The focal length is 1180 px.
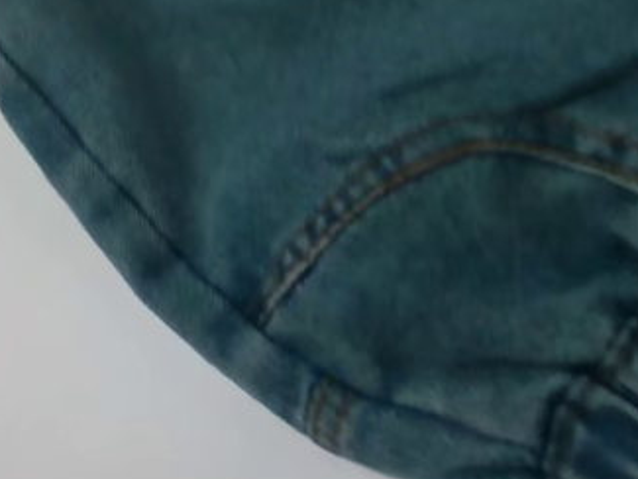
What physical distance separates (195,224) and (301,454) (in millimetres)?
66

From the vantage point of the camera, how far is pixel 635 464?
24.1 centimetres

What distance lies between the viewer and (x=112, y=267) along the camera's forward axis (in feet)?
1.091

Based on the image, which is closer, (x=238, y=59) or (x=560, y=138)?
(x=560, y=138)

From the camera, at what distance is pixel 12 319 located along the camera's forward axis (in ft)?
1.130

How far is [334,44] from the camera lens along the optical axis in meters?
0.310

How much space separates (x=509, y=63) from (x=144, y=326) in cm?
11.9

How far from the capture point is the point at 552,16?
27.9cm

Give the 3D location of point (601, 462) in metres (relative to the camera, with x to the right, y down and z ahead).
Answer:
(0.058, 0.046, 0.245)

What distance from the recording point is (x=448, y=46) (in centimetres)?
29.3

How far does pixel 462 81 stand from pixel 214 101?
72 millimetres

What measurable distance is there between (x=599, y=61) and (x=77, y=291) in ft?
0.514

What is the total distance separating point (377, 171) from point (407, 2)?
4.7 cm

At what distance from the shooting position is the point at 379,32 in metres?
0.305

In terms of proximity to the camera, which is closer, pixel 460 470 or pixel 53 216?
pixel 460 470

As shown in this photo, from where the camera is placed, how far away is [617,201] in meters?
0.259

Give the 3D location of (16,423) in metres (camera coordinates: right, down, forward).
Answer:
(-0.080, 0.048, 0.333)

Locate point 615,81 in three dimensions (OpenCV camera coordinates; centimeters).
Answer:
(6.7, -3.6, 26.5)

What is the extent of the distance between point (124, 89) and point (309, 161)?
6.2 centimetres

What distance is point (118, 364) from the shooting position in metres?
0.322

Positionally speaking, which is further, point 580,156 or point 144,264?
point 144,264
